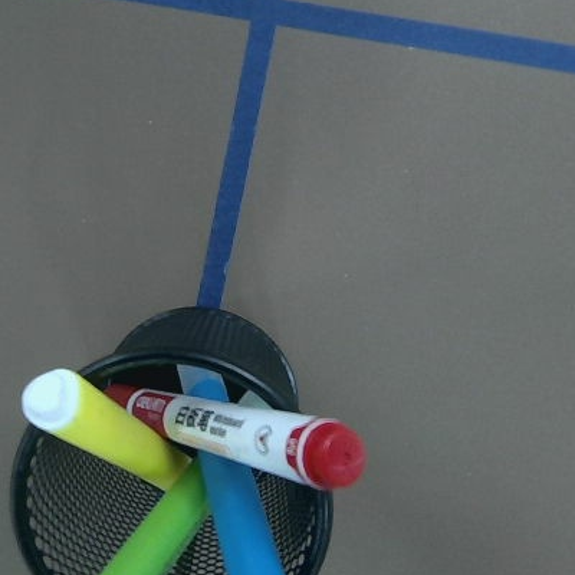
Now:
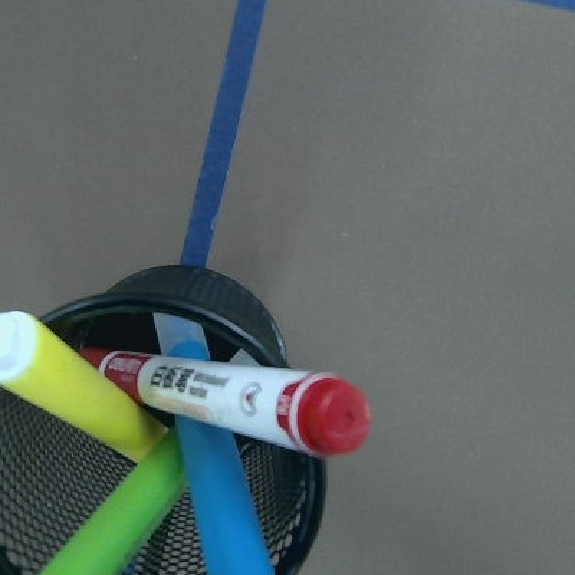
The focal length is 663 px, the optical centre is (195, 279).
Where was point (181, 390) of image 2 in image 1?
[203, 429]
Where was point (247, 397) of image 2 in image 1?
[261, 438]
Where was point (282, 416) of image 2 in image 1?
[290, 456]
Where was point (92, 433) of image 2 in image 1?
[126, 467]
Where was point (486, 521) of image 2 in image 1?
[485, 534]
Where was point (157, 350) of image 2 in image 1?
[179, 389]
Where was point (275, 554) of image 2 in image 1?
[290, 571]
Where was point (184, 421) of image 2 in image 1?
[206, 455]
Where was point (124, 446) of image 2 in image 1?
[154, 477]
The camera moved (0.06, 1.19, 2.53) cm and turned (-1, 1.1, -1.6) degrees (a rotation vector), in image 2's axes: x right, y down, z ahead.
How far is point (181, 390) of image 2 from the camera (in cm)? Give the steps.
Same point in image 1: (203, 429)
Lens distortion: small
Corrected for the turn = (203, 429) rotated by (1, -1.1, 1.6) degrees = (186, 417)
Shift in y = 417 - 390 = 27 px
Pixels from centre = 417 - 279 = 138 px
Depth = (focal length × move down - pixels from centre × move ahead) / shift = (663 × 1.19 - 138 × 2.53) / 27 = (788.97 - 349.14) / 27 = 439.83 / 27 = 16.3 cm
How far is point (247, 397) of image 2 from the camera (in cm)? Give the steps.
Same point in image 1: (261, 438)
Lens distortion: small
Corrected for the turn = (261, 438) rotated by (1, -1.1, 1.6) degrees = (244, 427)
Shift in y = 427 - 397 = 30 px
Pixels from centre = 427 - 279 = 148 px
Depth = (focal length × move down - pixels from centre × move ahead) / shift = (663 × 1.19 - 148 × 2.53) / 30 = (788.97 - 374.44) / 30 = 414.53 / 30 = 13.8 cm
